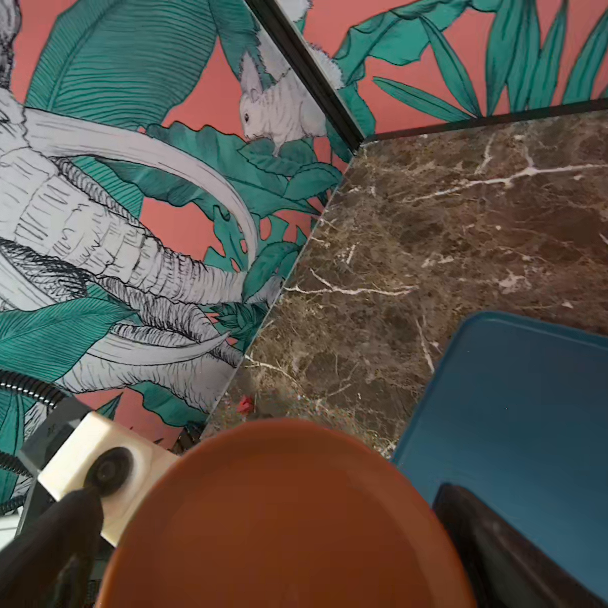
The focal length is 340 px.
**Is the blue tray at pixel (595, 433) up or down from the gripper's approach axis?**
down

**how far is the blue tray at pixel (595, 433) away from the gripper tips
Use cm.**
38.8 cm

